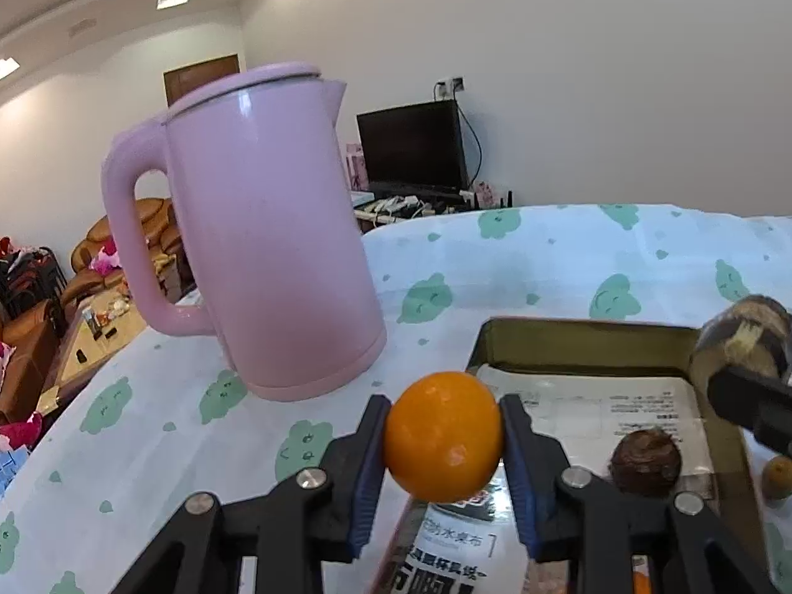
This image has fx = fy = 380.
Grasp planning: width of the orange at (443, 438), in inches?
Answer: 1.3 inches
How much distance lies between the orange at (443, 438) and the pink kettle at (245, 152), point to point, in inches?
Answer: 7.8 inches
